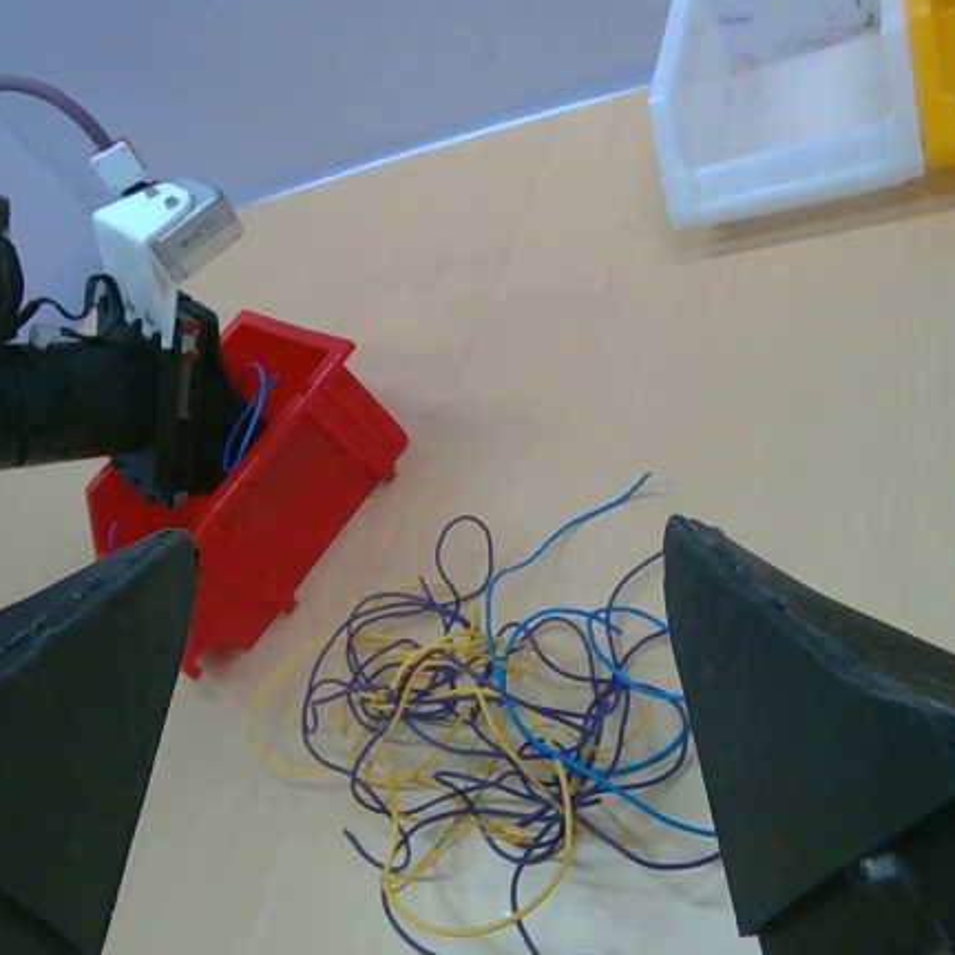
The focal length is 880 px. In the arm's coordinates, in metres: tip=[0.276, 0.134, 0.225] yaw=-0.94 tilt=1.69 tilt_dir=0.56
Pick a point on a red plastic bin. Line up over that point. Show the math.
Red plastic bin: at (328, 447)
Going straight down, the gripper lands at: (766, 914)
Gap right in the image ≈ -0.151 m
Gap up in the image ≈ 0.234 m
Image right, in the arm's axes = (cos(yaw), sin(yaw)) = (cos(-0.94), sin(-0.94)) = (0.590, -0.808)
Image up, in the arm's axes = (-sin(yaw), cos(yaw)) = (0.808, 0.590)
Move = gap right × image right + gap up × image up = -0.151 × (0.590, -0.808) + 0.234 × (0.808, 0.590) = (0.100, 0.260) m
New position = tip + move = (0.276, 0.134) + (0.100, 0.260) = (0.376, 0.394) m
Length of the move = √(0.100² + 0.260²) = 0.279 m
Lined up to begin with (within 0.02 m)? 0.279 ≥ 0.02, so no
